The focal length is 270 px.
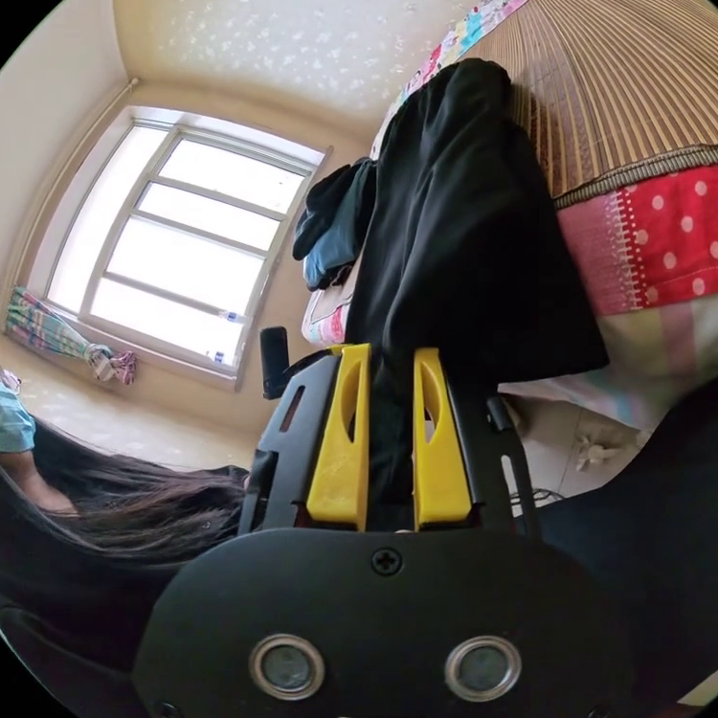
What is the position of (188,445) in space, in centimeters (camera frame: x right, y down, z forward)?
(-93.3, 46.3, 125.7)

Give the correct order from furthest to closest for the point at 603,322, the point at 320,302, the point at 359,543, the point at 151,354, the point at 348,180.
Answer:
the point at 151,354 → the point at 320,302 → the point at 348,180 → the point at 603,322 → the point at 359,543

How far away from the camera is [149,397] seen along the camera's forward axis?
5.015 feet

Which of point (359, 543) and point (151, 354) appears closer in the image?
point (359, 543)

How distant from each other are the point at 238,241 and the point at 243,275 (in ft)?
0.833

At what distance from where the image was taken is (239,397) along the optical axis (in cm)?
170.2

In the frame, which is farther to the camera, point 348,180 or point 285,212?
point 285,212

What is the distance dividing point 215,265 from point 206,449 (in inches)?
49.11

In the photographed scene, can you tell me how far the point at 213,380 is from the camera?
1.649 meters

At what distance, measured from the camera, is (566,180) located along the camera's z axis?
11.9 centimetres

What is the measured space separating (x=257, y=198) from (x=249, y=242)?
1.225ft

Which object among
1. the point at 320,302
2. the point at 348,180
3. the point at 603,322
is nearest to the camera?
the point at 603,322

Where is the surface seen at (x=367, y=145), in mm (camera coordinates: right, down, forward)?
(26, -1636, 1682)

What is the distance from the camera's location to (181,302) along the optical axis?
1.670 m

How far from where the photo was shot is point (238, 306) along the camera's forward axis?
178.5 cm

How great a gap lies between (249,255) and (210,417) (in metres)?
1.163

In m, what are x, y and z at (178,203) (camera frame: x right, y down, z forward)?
(-1.421, -1.177, 1.609)

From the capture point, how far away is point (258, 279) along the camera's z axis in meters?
1.755

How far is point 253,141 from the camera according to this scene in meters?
1.641

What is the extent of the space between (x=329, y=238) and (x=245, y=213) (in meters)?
1.546

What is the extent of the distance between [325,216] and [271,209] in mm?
1477

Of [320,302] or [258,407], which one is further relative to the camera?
[258,407]

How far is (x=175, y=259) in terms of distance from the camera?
5.422ft
